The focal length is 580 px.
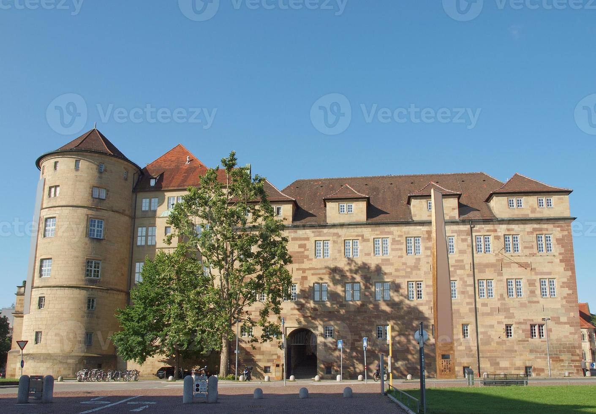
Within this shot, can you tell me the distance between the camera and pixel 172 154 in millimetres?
58500

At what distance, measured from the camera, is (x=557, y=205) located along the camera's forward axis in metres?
47.6

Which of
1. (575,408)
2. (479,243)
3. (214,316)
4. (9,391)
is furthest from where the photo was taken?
(479,243)

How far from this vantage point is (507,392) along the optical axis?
26.5m

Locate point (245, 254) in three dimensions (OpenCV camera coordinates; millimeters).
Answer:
(-3851, 3497, 42000)

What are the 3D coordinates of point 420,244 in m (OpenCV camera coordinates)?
(10.24, 3.13, 48.28)

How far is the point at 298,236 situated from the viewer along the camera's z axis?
4947cm

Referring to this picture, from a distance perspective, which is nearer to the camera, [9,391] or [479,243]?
[9,391]

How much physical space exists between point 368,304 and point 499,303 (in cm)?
1038

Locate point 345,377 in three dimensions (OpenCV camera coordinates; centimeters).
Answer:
(380, 1368, 4622)

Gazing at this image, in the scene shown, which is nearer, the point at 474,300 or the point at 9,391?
the point at 9,391

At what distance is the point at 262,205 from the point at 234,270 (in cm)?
553

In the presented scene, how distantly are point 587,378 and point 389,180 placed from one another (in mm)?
23408

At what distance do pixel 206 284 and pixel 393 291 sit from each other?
15.8 meters

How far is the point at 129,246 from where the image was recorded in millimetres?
53250

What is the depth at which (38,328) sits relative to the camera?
46812 mm

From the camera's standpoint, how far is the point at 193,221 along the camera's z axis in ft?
154

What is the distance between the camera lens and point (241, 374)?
45375mm

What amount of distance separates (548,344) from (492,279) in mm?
6417

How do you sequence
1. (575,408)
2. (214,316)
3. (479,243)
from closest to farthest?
(575,408), (214,316), (479,243)

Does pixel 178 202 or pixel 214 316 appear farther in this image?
pixel 178 202

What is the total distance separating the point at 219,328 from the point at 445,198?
73.0ft

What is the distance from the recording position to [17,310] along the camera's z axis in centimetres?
5891
